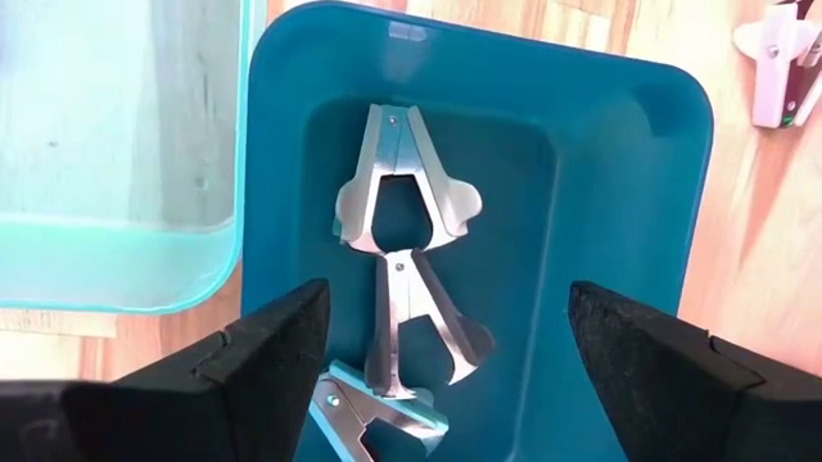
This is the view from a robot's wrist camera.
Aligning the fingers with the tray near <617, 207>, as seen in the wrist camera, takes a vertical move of 0.5 inches up.
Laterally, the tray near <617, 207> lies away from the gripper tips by 2.6 inches right.
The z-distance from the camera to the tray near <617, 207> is 6.0 inches.
